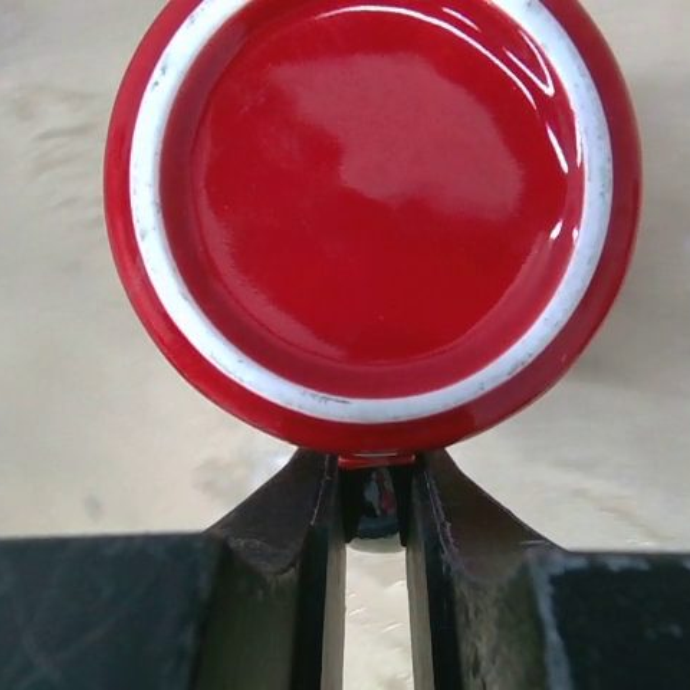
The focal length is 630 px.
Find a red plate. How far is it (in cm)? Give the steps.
Pixel: (374, 151)
Edge pixels: (109, 227), (634, 227)
Size in the image = 634 - 109 = 525 px
True size ≈ 7.7 cm
Distance = focal length × true size / size in the image = 630 × 7.7 / 525 = 9.2 cm
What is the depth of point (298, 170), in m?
0.095
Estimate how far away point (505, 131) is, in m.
0.093
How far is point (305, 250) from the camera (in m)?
0.096
